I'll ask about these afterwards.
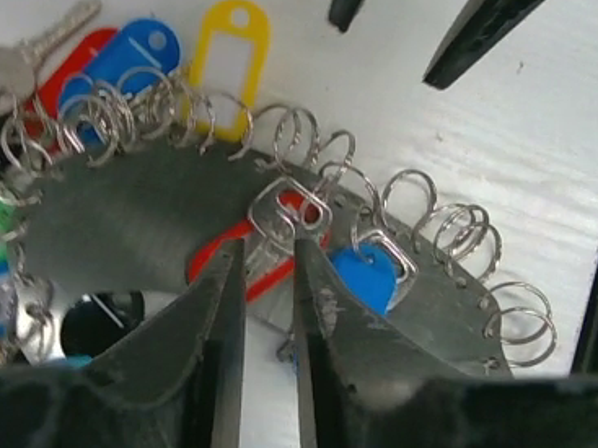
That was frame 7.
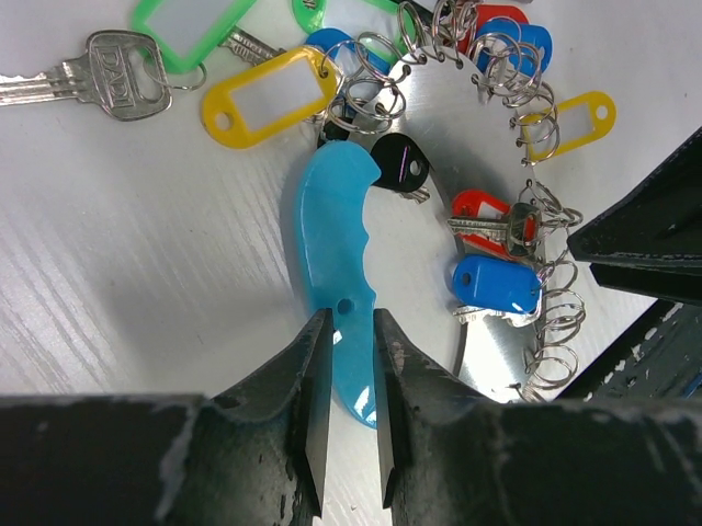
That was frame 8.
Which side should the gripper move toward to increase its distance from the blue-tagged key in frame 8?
left
